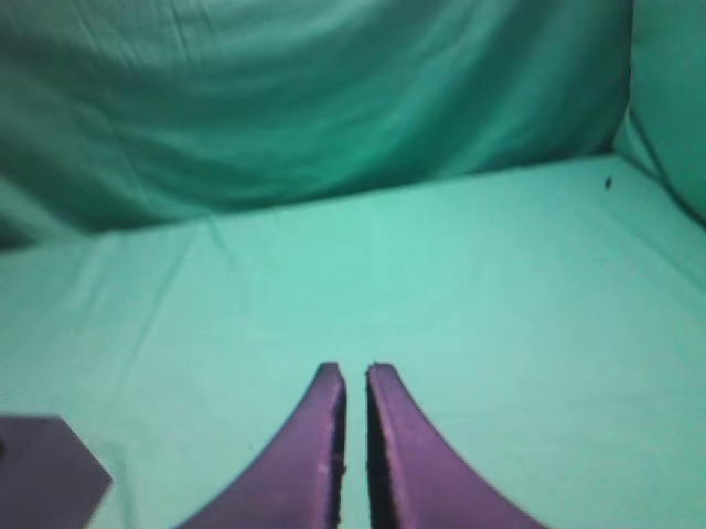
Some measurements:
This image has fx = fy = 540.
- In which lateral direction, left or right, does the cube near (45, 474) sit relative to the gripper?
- Left!
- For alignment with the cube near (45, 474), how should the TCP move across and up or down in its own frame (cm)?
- You'd move 19.3 cm left and 20.6 cm down.
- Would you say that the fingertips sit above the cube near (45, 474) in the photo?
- Yes.
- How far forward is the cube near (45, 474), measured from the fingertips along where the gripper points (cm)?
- Roughly 16.3 cm ahead of the tips.
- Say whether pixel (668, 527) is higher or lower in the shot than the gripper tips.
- Pixel (668, 527) is lower in the shot.
